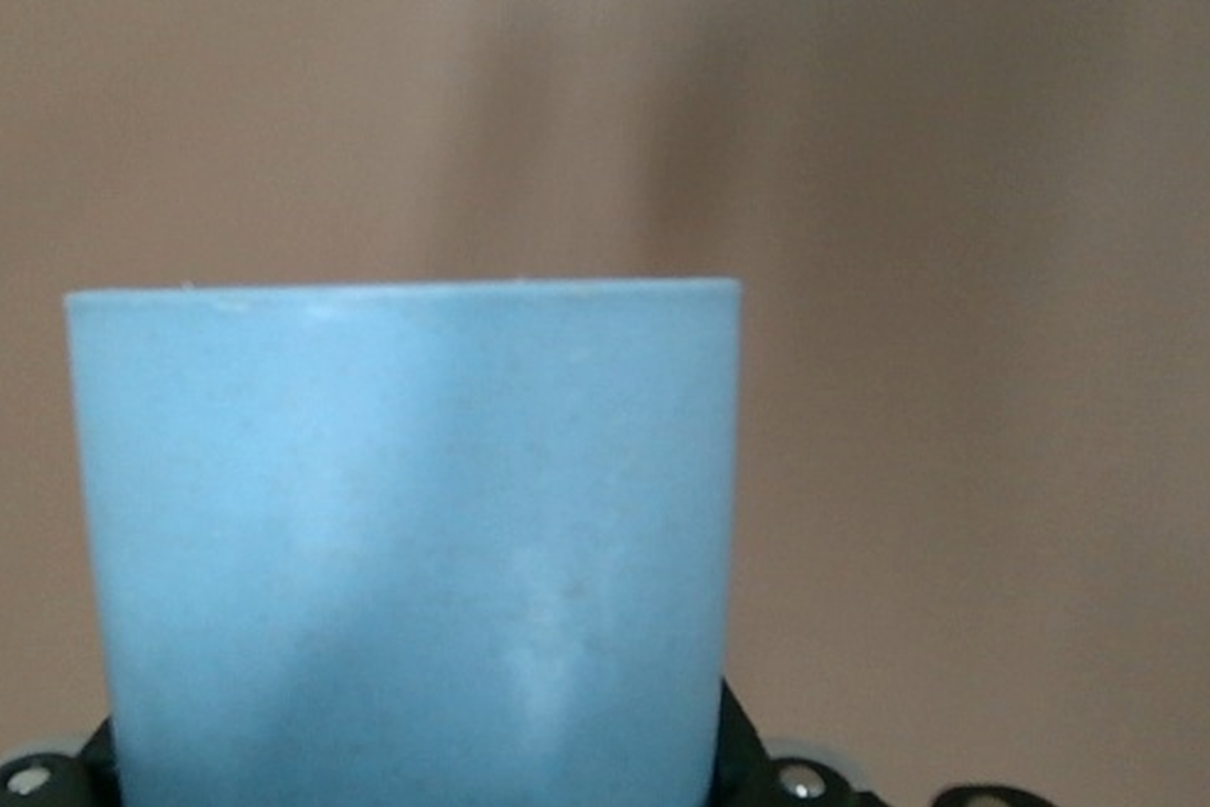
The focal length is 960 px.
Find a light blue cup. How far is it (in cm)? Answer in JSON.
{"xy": [409, 522], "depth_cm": 8.4}
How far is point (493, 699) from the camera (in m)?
0.088
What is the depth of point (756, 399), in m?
0.477
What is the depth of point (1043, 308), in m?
0.465
